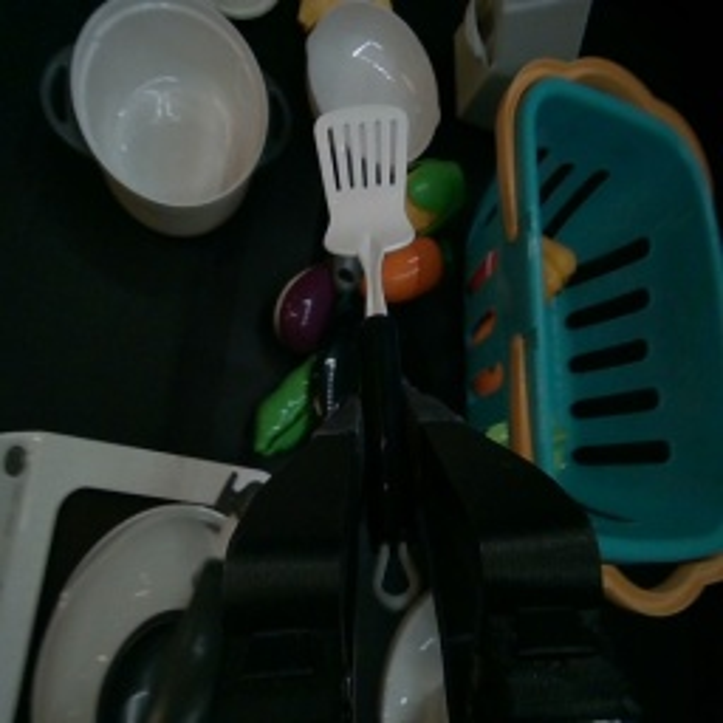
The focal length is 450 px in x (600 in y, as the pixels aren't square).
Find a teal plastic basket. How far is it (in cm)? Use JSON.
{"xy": [611, 385], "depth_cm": 39.5}
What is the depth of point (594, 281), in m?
0.418
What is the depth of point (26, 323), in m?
0.273
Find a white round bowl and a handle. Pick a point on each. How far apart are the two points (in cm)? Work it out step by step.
White round bowl: pixel (360, 52), depth ≈ 38.3 cm
Handle: pixel (57, 100), depth ≈ 26.2 cm
Gap in the image plane ≈ 19.8 cm
Depth gap = 38.3 − 26.2 = 12.1 cm
Straight-line distance = √(gap in the image plane² + depth gap²) = √(19.8² + 12.1²) = 23.2 cm
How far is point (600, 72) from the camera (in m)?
0.340
